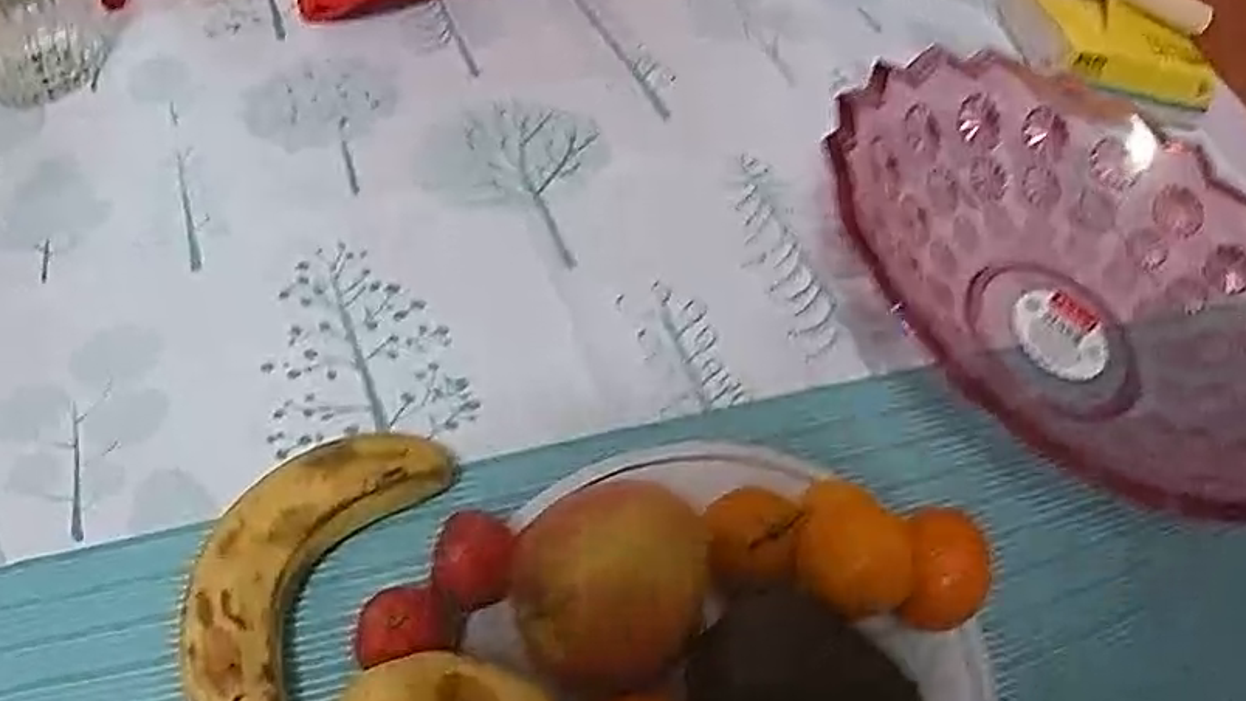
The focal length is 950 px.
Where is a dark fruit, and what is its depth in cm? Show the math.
Location: (470, 555)
Endpoints: (462, 612), (481, 511)
Apparent size = √((481 - 462)² + (612 - 511)²) = 103 px
Actual size ≈ 3.4 cm
Depth = focal length · actual size / apparent size = 950 · 3.4 / 103 = 31.4 cm
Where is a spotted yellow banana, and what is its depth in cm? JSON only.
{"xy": [315, 500], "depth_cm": 32.5}
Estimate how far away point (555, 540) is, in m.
0.279
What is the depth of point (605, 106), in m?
0.477
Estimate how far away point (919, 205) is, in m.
0.409
